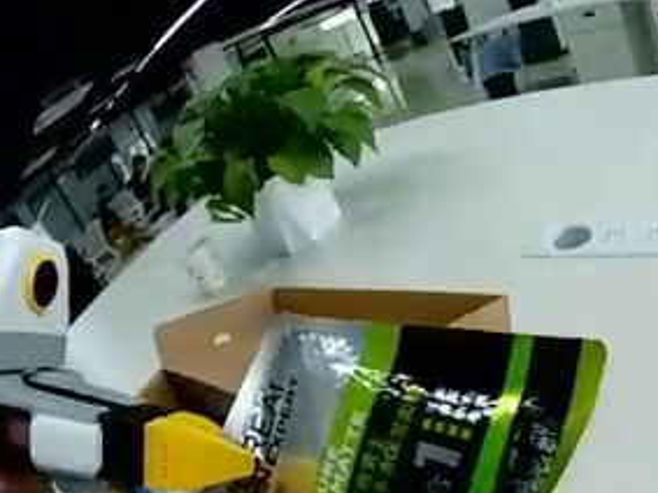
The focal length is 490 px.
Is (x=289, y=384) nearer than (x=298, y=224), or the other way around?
(x=289, y=384)

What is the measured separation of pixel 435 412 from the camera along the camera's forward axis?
0.444ft

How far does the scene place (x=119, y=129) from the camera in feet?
20.952

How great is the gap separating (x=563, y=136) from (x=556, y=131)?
3.2cm

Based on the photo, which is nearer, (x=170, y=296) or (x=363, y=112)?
(x=363, y=112)

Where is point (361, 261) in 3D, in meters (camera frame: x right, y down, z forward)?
(0.042, 0.020, 0.639)

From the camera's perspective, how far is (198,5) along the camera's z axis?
5488 millimetres

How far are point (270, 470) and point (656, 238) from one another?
0.379m

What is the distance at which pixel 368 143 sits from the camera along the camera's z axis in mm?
685

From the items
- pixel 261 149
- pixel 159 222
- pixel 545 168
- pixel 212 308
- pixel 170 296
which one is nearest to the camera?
pixel 212 308

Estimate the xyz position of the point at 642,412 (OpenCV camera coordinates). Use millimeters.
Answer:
(185, 100, 239)

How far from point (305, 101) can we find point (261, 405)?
518 mm

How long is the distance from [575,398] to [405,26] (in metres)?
6.664

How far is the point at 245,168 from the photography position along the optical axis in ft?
2.122

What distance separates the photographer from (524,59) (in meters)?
4.068

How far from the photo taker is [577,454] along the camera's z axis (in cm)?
24.3

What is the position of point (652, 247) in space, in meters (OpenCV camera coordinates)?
(0.277, -0.006, 0.361)

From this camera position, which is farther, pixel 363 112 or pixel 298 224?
pixel 298 224

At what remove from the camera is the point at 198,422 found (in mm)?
207

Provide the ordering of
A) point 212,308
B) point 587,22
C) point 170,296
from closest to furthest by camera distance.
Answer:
1. point 212,308
2. point 170,296
3. point 587,22

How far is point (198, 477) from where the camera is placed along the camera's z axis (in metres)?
0.180

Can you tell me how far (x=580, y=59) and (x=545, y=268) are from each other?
2.942m

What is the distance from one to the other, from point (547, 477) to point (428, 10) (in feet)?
21.302
